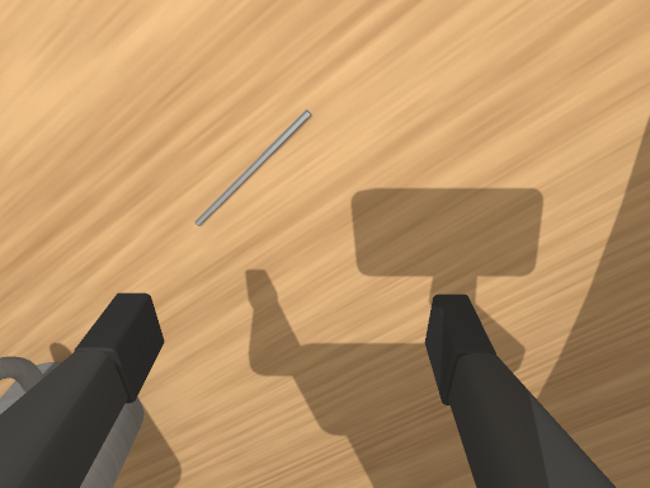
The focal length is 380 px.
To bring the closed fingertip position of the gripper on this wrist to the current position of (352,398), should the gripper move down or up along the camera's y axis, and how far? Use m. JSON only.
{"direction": "down", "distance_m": 0.074}

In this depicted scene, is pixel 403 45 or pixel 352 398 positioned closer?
pixel 403 45

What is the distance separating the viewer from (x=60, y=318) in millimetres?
203

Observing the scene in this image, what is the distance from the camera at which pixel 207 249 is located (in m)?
0.18

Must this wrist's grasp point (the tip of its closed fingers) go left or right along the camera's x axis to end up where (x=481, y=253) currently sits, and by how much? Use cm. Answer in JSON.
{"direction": "right", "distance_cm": 8.5}

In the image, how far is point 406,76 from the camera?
0.481 ft

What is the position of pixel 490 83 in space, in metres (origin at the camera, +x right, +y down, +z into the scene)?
(0.064, -0.062, 0.148)

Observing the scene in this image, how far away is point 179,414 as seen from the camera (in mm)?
242

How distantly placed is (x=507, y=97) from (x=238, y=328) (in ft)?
0.55

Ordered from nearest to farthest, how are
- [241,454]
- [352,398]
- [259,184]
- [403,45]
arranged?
[403,45]
[259,184]
[352,398]
[241,454]

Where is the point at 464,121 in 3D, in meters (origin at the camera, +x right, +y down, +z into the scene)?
(0.056, -0.050, 0.155)

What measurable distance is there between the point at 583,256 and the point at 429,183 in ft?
0.29

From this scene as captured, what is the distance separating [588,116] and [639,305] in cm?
11.3

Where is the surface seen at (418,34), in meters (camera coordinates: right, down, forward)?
(0.034, -0.076, 0.140)

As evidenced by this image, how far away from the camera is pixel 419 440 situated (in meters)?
0.26

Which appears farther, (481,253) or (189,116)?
(481,253)

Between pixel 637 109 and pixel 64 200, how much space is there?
0.803 ft

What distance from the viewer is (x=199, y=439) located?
254 mm

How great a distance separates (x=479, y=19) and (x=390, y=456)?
0.26 metres

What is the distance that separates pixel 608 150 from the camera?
161 millimetres

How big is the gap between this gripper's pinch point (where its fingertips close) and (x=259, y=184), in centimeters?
8.0

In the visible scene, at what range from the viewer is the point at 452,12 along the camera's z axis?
5.37 inches

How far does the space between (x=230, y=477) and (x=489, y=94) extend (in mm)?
291

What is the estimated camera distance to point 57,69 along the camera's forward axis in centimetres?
14.4

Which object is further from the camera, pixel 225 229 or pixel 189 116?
pixel 225 229

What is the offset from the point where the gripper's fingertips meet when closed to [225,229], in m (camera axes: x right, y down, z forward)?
(-0.038, -0.028, 0.072)

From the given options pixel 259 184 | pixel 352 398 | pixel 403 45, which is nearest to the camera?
pixel 403 45
